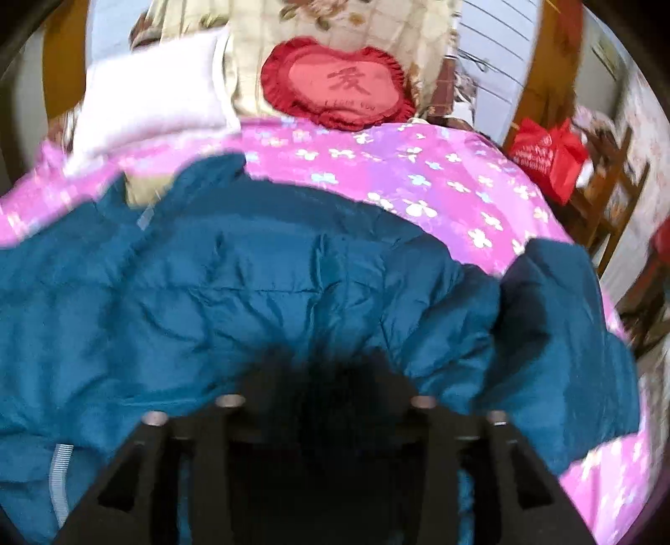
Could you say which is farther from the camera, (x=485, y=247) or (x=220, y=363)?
(x=485, y=247)

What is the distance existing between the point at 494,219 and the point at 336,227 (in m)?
0.285

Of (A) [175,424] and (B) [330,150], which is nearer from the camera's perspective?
(A) [175,424]

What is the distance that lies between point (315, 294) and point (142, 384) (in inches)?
4.03

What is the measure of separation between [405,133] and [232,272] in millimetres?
601

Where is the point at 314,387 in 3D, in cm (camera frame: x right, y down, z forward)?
(-0.4, 4.8, 11.7)

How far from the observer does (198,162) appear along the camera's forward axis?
0.682 feet

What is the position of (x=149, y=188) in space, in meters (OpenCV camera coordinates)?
(-0.200, -0.113, 0.230)

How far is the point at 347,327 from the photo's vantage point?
13.1cm

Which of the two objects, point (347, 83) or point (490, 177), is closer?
point (490, 177)

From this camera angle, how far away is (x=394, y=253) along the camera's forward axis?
0.607ft

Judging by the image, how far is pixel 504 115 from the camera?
68.3 cm

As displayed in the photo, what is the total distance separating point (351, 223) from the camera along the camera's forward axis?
200mm

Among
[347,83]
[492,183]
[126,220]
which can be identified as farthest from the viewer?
[347,83]

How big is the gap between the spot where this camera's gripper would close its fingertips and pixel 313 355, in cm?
0.9

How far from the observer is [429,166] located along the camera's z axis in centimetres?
40.1

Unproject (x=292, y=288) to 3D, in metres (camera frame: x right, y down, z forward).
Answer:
(-0.016, 0.001, 0.136)

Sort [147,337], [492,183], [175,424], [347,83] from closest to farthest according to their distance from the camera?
[175,424] < [147,337] < [492,183] < [347,83]

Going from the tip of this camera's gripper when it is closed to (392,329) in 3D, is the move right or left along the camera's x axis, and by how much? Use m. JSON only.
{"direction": "right", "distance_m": 0.039}

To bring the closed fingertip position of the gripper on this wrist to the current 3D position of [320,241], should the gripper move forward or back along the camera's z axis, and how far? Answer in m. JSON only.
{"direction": "forward", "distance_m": 0.028}

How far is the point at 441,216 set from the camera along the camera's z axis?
0.289 metres

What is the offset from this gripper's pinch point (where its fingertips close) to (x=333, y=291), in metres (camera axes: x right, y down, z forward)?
(0.004, -0.034, 0.007)

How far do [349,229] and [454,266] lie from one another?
0.088 metres

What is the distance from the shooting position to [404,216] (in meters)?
0.274

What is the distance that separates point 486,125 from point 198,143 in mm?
1033

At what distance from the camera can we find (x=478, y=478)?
1.96 inches

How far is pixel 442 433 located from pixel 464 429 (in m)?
0.011
